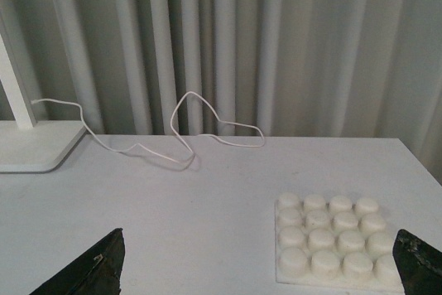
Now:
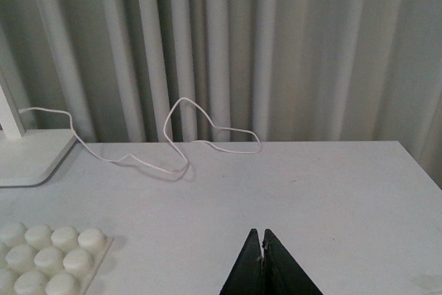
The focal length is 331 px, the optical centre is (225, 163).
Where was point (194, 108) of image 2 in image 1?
[201, 102]
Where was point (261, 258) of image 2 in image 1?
on the gripper
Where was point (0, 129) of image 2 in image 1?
[13, 119]
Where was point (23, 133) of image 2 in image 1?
[35, 124]
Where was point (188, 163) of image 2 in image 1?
[194, 154]
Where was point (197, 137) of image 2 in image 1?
[203, 130]
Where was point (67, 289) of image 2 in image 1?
hidden
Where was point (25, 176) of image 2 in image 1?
[36, 163]
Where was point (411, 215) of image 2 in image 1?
[410, 206]
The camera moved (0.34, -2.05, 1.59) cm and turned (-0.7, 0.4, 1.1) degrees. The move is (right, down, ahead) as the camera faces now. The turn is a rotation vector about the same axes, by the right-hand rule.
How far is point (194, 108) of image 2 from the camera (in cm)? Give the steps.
Same point in image 1: (201, 102)
Lens distortion: small
With the camera's turn undone = (201, 102) rotated by (0.7, -0.4, -1.1) degrees = (197, 98)
Shift in y = 98 - 108 = -10 px
Pixels from centre = 98 - 163 = -65 px
Depth = (focal length × move down - pixels from centre × move ahead) / shift = (331 × (-2.05) - (-65) × 1.59) / (-10) = (-678.55 - (-103.35)) / (-10) = -575.2 / (-10) = 57.5 cm
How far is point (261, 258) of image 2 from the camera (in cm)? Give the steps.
Same point in image 1: it moves with the camera, so can't triangulate
Depth by eye ≈ 8.4 cm
